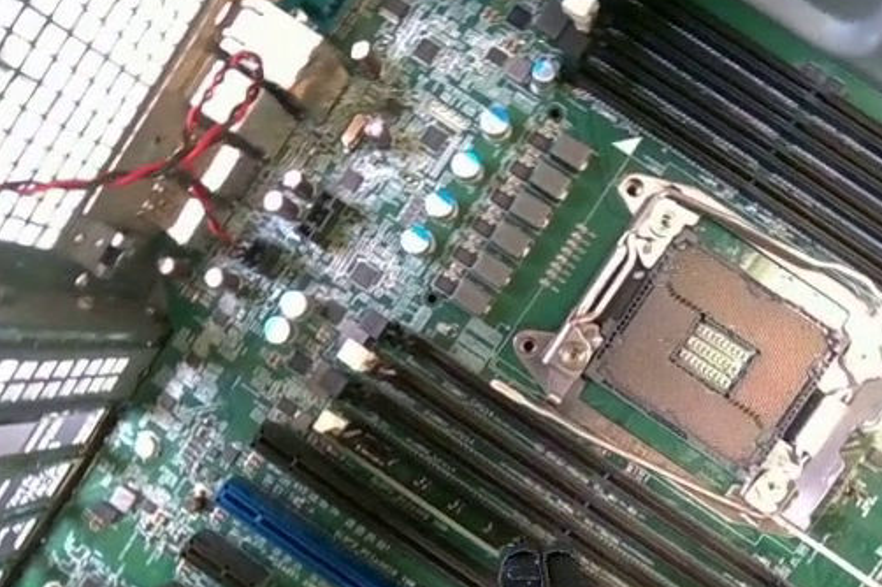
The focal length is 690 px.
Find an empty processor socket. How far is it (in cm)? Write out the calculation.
Position in the image: (708, 348)
Edges: (632, 302), (797, 410)
Size in pixels = √((797 − 632)² + (410 − 302)²) = 197 px
Physical size ≈ 5.7 cm
Depth = focal length × physical size ÷ size in pixels = 690 × 5.7 ÷ 197 = 20.0 cm
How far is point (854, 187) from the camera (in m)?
0.200
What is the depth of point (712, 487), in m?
0.206
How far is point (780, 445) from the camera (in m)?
0.203
